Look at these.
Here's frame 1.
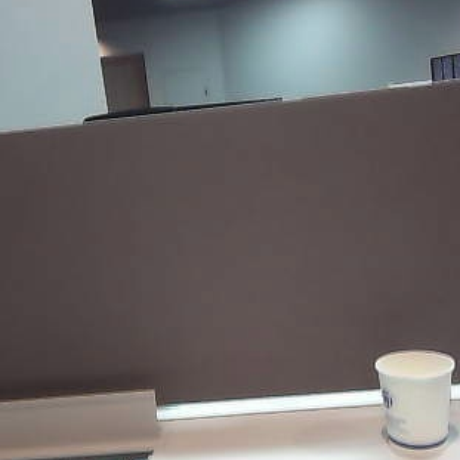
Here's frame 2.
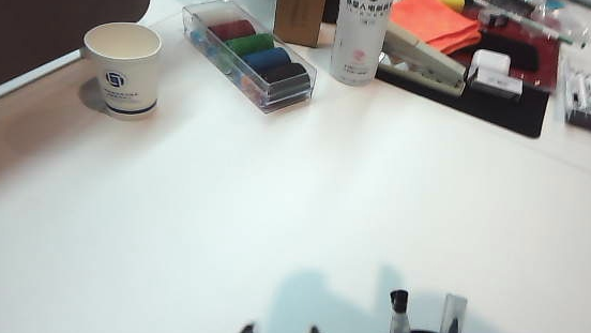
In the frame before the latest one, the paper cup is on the right.
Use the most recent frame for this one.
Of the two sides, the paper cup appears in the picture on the left.
